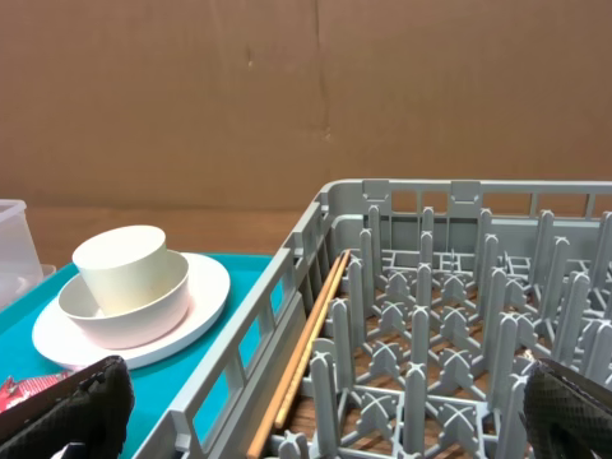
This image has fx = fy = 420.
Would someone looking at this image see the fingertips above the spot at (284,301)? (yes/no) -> No.
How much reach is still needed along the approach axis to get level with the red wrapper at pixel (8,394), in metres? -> 0.156 m.
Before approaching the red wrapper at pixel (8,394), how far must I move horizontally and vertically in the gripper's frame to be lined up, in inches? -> Left: 9.5 in and down: 6.8 in.
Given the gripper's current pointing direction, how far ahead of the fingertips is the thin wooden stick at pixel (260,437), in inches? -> 4.3 in.
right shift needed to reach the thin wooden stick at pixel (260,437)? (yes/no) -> No.
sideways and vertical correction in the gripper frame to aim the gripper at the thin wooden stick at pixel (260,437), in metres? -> Left: 0.042 m and down: 0.156 m.
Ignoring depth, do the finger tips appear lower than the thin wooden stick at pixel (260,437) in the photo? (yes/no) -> No.
